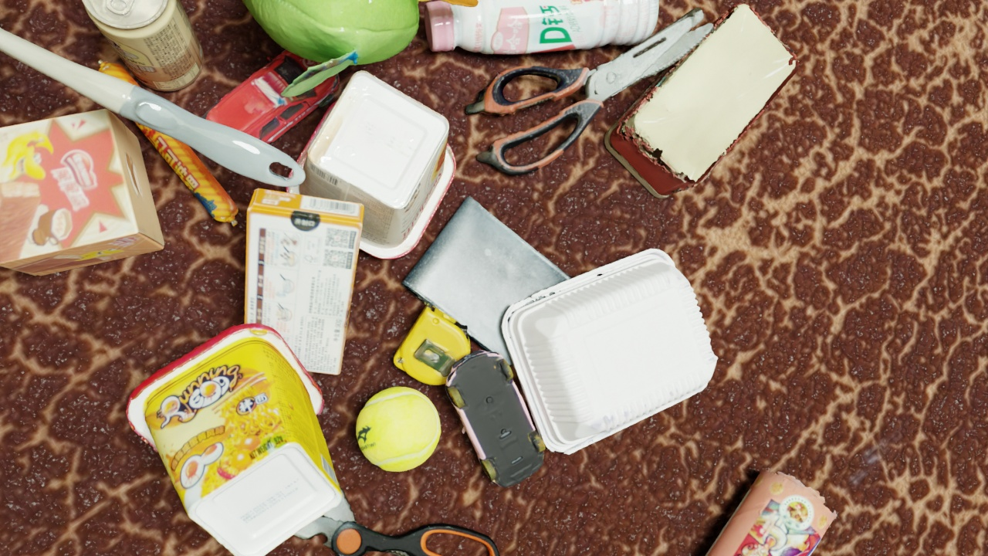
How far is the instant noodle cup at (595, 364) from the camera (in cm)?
59.4
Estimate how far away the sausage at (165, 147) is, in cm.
56.1
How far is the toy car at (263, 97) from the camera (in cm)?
57.0
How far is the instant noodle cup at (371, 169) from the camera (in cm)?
54.1
